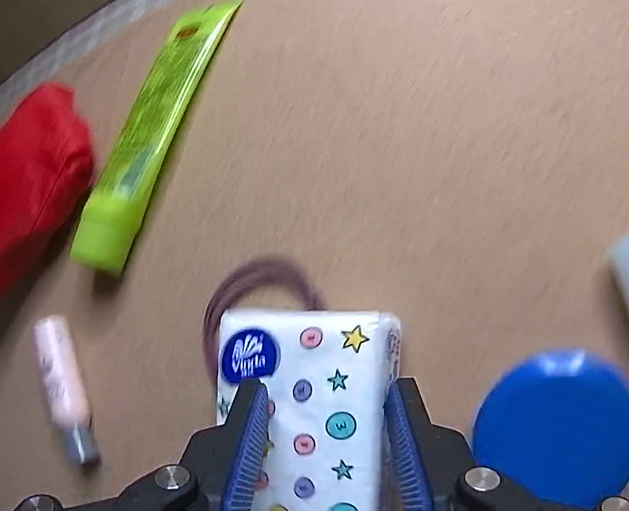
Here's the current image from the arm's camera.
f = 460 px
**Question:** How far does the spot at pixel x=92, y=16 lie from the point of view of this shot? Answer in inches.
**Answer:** 12.2 in

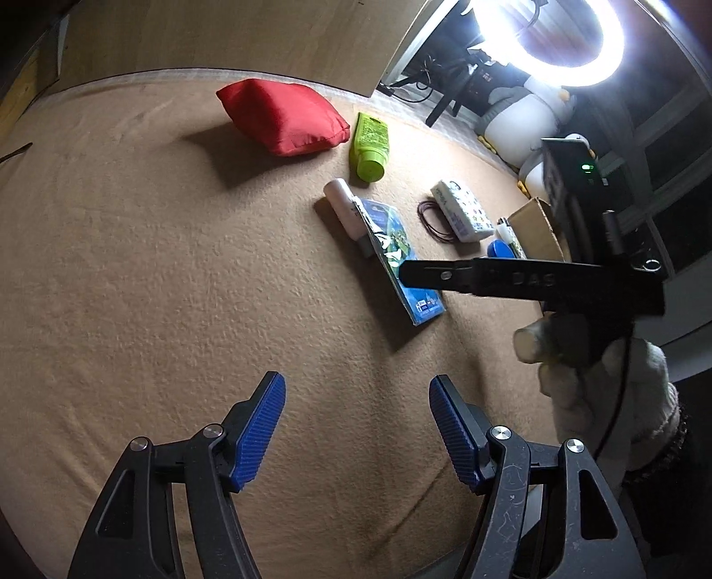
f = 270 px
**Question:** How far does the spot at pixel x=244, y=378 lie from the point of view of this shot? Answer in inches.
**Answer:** 5.9 in

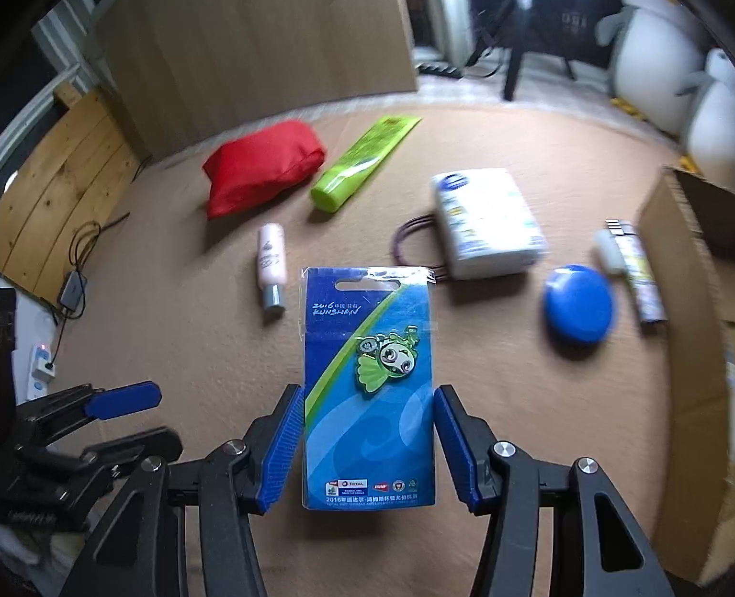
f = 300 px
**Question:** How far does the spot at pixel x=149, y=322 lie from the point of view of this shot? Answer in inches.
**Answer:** 9.6 in

